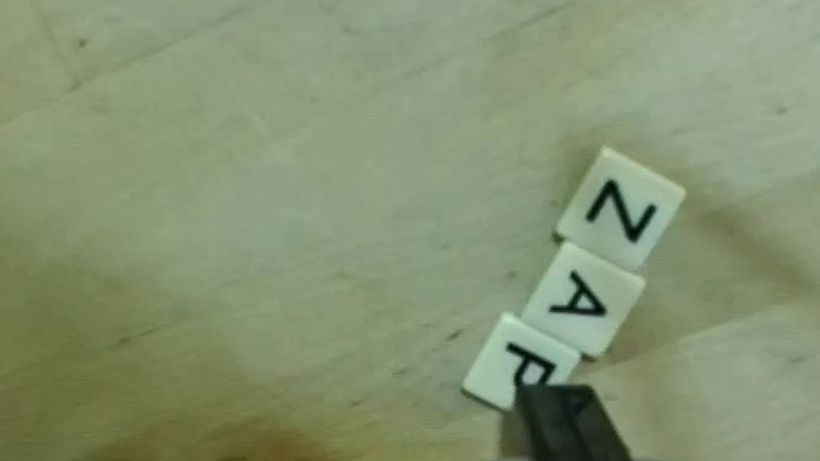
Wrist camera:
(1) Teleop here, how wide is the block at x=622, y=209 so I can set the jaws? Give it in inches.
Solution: 0.7 inches.
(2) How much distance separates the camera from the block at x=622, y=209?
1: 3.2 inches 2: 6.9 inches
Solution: 2
